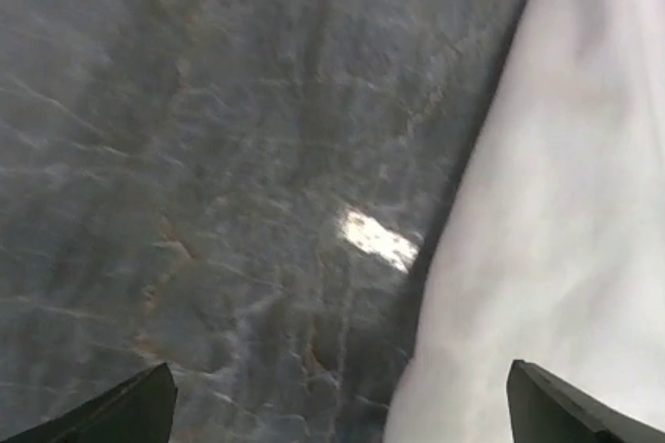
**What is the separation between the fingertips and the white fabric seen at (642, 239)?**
10.3 cm

